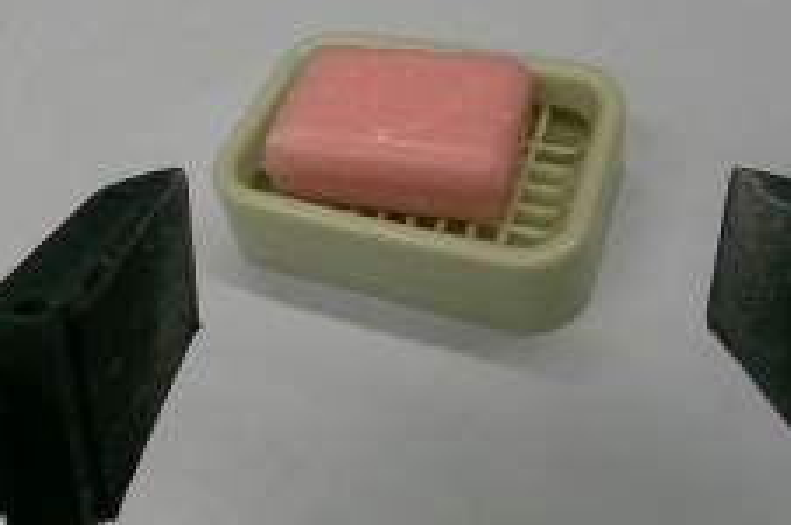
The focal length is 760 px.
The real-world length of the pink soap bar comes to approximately 77 millimetres.
